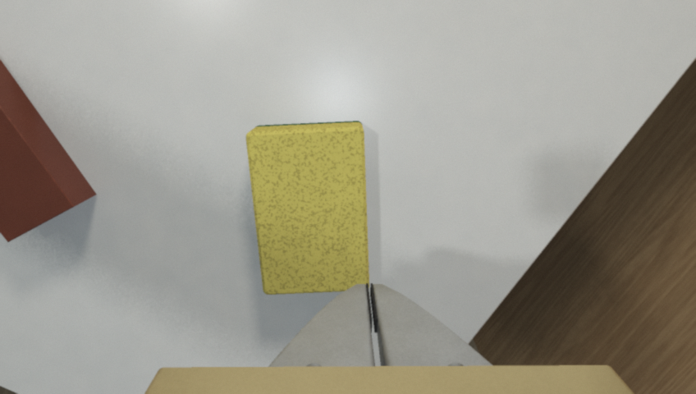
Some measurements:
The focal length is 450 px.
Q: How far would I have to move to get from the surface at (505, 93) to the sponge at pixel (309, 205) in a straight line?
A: ~0.141 metres
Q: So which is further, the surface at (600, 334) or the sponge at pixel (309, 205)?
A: I think the surface at (600, 334).
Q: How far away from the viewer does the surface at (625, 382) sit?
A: Roughly 0.604 metres.
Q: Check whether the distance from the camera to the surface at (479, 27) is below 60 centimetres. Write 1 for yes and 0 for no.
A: 1
